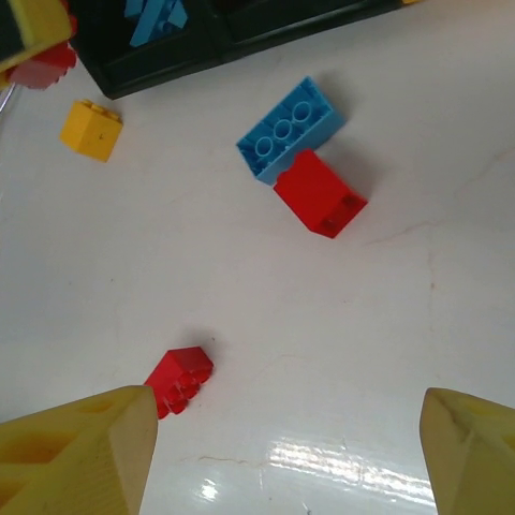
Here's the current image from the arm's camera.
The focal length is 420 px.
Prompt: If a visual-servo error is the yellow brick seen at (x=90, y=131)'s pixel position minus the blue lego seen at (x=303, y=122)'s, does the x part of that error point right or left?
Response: left

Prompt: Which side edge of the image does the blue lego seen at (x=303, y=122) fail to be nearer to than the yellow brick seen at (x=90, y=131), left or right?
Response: left

